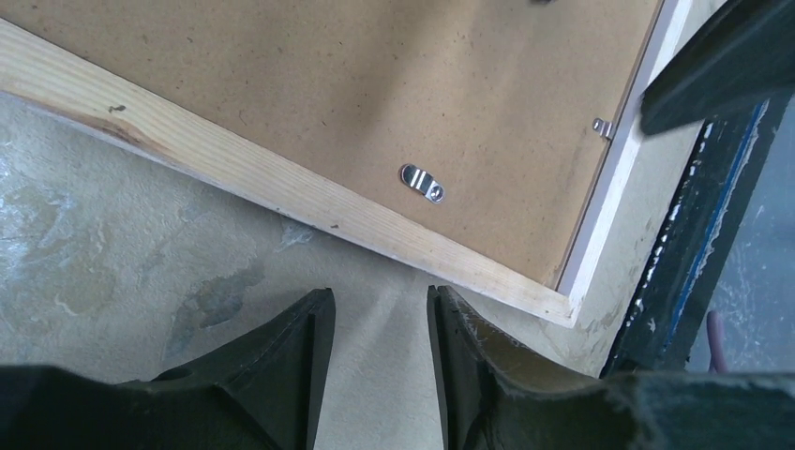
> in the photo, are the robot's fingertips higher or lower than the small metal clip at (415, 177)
lower
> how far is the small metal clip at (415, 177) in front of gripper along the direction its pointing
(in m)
0.037
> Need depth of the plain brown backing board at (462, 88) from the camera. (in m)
0.160
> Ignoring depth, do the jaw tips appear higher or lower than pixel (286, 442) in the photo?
higher
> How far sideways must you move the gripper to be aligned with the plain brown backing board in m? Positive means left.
-0.031
